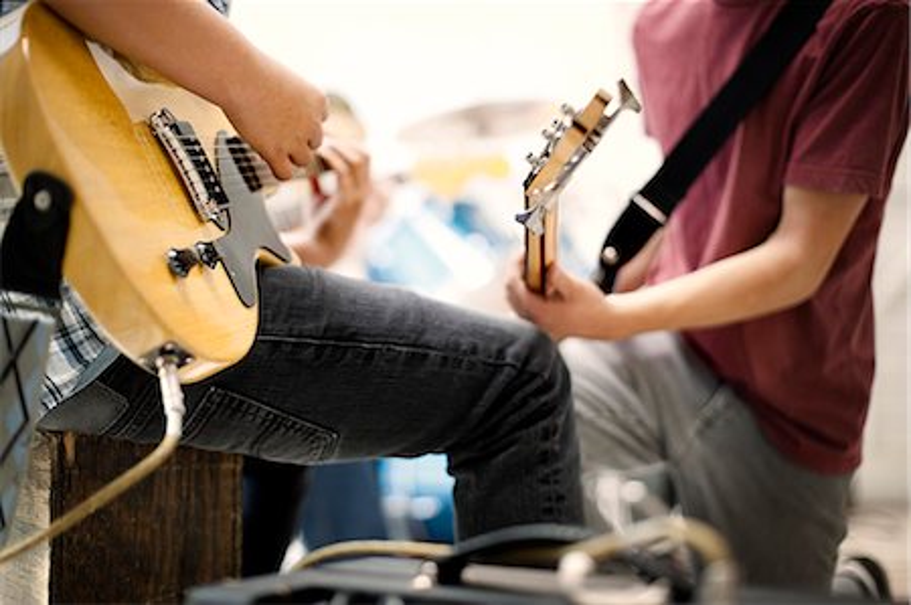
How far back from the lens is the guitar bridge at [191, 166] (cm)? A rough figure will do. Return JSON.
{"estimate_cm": 127}
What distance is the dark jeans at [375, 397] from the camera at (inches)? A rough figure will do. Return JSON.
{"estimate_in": 54}
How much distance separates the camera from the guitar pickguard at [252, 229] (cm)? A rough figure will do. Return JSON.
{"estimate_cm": 139}
